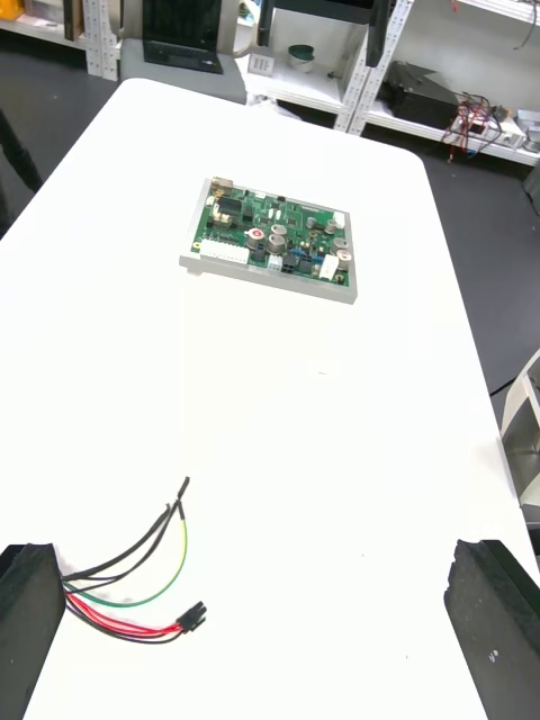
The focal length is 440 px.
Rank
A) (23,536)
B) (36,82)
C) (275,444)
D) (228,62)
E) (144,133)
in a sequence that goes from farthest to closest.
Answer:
(36,82)
(228,62)
(144,133)
(275,444)
(23,536)

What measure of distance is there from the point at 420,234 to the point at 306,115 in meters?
2.074

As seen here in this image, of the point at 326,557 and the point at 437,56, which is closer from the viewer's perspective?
the point at 326,557

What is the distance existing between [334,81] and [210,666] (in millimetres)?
3057

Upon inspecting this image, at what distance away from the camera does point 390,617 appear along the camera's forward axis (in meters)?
0.430

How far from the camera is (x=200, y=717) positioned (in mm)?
350

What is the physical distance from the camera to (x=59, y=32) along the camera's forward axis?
2.252 meters

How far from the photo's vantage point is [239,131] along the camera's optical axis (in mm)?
987

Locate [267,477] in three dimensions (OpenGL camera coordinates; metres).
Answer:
(0.001, -0.134, -0.495)

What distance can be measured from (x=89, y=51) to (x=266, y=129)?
74.48 inches

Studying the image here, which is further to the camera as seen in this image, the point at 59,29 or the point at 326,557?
the point at 59,29

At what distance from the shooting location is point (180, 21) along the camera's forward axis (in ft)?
5.647

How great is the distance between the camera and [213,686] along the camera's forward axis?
0.364 meters

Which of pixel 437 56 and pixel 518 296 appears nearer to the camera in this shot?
pixel 518 296

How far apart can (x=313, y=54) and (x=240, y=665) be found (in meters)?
3.058

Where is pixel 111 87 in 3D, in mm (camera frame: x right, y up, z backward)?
(-828, 1458, -2344)

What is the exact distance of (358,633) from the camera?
0.414 metres

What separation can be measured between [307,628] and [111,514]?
0.708 feet

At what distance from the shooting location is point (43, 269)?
1.993ft

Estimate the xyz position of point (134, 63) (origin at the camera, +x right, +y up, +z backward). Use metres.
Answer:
(-0.485, 1.088, -1.608)

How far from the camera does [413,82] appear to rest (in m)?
2.486

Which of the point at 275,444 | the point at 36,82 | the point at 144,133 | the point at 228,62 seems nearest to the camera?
the point at 275,444

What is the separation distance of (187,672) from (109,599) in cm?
9.1
